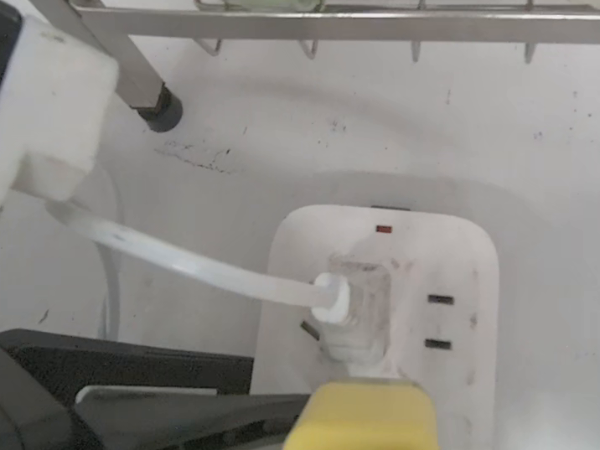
Please report the distance between the lens and point [405, 330]. (in inches) Return JSON.
=> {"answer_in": 7.7}
what depth is the yellow block at [359, 433] at
(in inches) Return JSON.
=> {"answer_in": 3.1}
I need the actual distance from point [130, 407] to the yellow block at [359, 433], not the on-screen one. (in inches) Return JSON.
=> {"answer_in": 2.6}
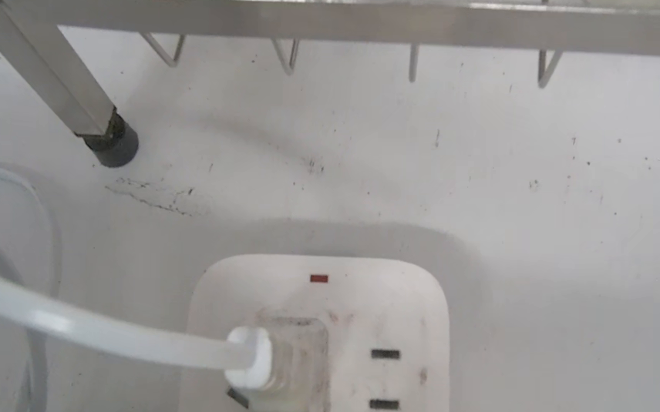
Please report the distance between the lens and the red indicator at [318, 279]. (in inches) Return JSON.
=> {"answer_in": 5.8}
what depth is point [248, 209] at
(in inches) Return JSON.
=> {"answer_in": 7.4}
I need the actual distance from the red indicator at [318, 279] to point [248, 209], not the on-screen one. (in inches) Return JSON.
=> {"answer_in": 2.0}
